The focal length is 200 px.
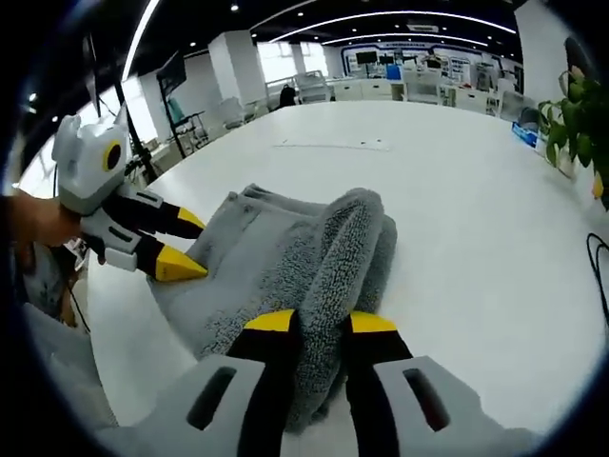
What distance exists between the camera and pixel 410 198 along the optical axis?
0.732 ft

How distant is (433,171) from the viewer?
0.258 meters

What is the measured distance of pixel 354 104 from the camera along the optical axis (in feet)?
2.520

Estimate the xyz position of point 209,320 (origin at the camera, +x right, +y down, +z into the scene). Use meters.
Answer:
(-0.075, 0.072, 0.118)

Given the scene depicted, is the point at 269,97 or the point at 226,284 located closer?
the point at 226,284

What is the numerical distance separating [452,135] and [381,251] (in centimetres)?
42.0

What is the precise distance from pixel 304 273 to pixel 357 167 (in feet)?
0.726

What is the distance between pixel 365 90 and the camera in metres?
2.240

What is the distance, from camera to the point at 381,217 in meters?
0.130

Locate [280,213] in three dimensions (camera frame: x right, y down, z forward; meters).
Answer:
(-0.032, -0.007, 0.191)

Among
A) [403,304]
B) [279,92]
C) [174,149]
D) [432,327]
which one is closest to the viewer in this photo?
[432,327]

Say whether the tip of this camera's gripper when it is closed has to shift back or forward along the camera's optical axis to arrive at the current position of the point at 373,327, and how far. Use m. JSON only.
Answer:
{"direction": "back", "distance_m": 0.042}

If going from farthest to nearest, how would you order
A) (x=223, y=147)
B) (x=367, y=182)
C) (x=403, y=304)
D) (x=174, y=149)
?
(x=174, y=149), (x=223, y=147), (x=367, y=182), (x=403, y=304)

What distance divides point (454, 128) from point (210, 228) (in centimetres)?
60.2

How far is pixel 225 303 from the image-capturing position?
0.131 meters

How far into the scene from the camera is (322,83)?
2.432 metres

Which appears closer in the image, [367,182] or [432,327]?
[432,327]

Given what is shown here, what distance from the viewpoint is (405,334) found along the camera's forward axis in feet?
0.376

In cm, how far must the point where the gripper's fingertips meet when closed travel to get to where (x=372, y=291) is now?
3.2

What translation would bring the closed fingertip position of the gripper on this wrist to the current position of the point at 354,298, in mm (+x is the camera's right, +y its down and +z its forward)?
(12, -12, -22)

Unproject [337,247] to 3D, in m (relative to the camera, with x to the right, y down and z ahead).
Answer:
(0.014, 0.015, 0.120)

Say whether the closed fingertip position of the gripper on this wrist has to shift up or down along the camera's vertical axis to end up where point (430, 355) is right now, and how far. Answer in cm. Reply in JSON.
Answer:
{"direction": "down", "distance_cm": 3.7}

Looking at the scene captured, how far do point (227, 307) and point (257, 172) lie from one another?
0.285 metres

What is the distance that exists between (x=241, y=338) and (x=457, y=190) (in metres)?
0.282

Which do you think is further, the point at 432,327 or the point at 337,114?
the point at 337,114

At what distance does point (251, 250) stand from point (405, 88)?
2.808 meters

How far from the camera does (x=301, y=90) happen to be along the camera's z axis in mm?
2563
